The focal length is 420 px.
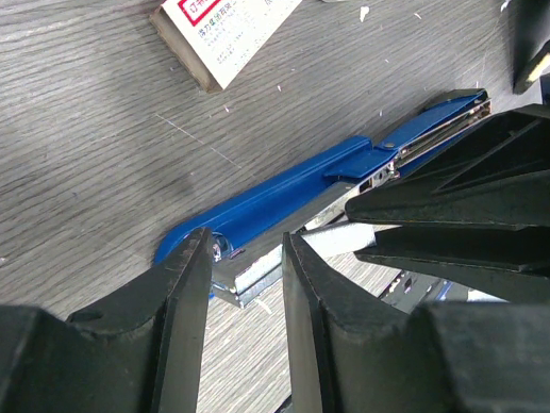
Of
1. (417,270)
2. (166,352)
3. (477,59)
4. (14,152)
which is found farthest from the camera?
(477,59)

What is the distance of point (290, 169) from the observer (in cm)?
21.6

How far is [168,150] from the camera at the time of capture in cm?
16.6

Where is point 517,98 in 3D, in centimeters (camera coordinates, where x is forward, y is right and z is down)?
(45.6, 26.0, -11.6)

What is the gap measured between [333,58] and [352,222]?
0.335 feet

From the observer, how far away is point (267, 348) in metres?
0.232

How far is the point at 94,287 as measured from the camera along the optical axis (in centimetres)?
15.4

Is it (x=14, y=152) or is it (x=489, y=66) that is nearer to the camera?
(x=14, y=152)

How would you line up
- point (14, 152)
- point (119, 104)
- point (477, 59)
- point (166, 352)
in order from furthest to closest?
point (477, 59) → point (119, 104) → point (14, 152) → point (166, 352)

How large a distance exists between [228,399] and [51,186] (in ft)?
0.469

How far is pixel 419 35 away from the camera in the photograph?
0.290 metres

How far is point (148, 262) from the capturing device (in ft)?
0.553

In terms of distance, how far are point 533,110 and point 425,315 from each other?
161mm

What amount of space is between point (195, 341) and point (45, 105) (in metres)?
0.089

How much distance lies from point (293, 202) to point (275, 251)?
4.0 cm

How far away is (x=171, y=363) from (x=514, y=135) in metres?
0.145

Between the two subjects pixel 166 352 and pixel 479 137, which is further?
pixel 479 137

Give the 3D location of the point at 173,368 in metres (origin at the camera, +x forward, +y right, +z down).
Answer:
(0.081, -0.020, 0.032)

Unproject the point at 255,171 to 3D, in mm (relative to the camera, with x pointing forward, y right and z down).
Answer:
(202, -9, -17)

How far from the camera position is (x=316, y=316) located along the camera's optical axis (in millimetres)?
76

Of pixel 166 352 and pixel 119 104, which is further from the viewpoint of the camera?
pixel 119 104

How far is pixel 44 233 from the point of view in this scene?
13.8cm

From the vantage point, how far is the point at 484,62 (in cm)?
37.8
